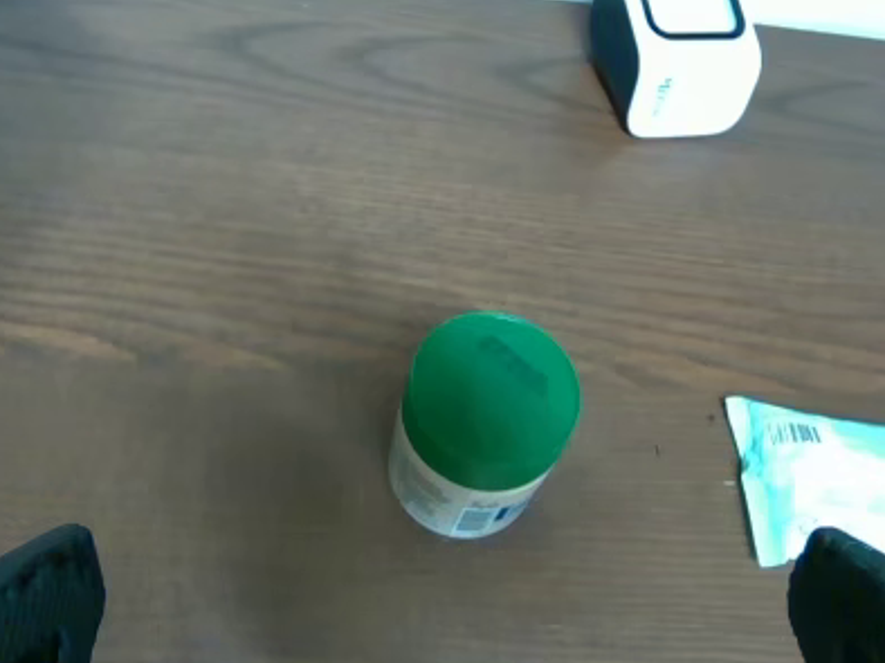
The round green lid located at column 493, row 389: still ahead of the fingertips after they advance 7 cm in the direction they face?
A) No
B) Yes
B

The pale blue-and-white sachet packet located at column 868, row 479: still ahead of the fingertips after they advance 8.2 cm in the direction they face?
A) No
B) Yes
B

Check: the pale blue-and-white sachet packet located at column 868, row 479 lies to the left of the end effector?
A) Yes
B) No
B

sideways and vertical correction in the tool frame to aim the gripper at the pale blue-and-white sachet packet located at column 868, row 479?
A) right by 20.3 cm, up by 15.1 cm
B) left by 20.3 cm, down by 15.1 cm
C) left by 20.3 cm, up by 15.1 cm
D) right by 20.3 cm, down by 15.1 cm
D

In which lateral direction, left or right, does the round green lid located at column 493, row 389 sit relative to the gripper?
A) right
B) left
A

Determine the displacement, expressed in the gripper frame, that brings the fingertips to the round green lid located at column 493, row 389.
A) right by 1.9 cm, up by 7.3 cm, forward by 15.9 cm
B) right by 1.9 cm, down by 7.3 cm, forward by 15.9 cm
B

